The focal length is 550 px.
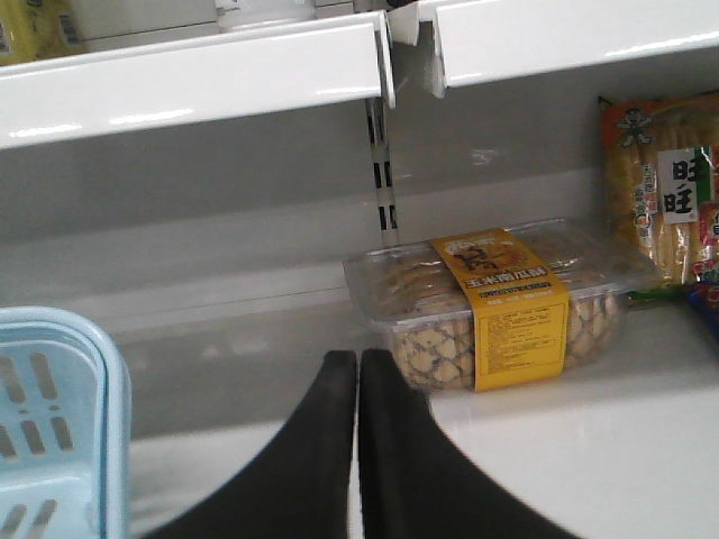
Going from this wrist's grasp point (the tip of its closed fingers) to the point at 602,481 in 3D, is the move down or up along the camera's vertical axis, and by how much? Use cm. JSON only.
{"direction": "down", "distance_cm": 11.7}

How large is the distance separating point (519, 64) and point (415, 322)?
0.26 metres

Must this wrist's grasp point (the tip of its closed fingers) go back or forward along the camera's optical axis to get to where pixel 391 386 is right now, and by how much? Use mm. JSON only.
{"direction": "back", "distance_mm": 22}

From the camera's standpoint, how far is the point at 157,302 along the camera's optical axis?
2.163ft

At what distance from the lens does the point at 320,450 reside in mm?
78

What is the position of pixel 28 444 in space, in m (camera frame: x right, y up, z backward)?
(-0.213, -0.124, -0.362)

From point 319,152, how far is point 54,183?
290 mm

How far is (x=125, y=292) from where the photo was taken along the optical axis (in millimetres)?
654

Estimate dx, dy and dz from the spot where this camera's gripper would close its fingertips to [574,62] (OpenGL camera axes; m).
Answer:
(0.076, 0.098, -0.078)

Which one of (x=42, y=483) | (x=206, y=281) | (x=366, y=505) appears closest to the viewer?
(x=366, y=505)

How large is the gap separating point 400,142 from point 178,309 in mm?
326

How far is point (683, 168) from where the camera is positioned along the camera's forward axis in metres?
0.53

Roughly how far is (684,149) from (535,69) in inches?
16.46

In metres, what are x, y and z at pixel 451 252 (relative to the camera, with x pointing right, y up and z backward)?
(0.084, 0.001, -0.508)

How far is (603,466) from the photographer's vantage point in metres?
0.37

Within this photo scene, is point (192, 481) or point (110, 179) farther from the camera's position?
point (110, 179)

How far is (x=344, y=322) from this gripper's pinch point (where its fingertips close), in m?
0.49

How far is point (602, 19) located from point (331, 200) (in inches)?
17.06

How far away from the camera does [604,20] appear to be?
0.19 m

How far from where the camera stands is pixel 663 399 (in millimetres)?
423

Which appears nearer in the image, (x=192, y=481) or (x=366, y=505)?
(x=366, y=505)

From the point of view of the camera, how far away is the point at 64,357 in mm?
308

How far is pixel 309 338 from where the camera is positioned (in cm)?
59.2

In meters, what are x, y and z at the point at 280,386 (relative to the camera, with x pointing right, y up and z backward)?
(-0.073, -0.125, -0.518)

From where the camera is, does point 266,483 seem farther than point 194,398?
No

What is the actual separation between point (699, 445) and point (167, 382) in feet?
1.49

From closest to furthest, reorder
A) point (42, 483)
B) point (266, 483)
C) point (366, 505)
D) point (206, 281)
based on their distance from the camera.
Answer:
point (266, 483) < point (366, 505) < point (42, 483) < point (206, 281)
